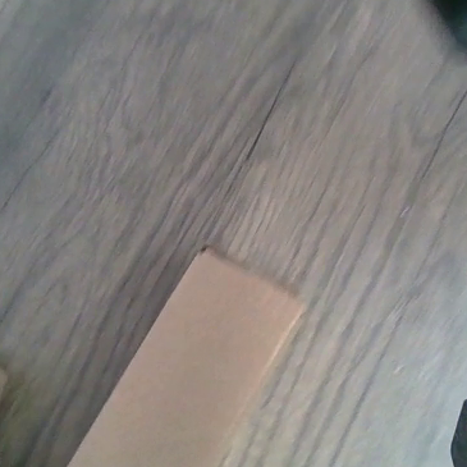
Compared with the jaws, is the paper box located at (179, 413) on the left or the right? Left.
By how much should the gripper move forward to bring its tips level with the paper box located at (179, 413)? About 8.3 cm.
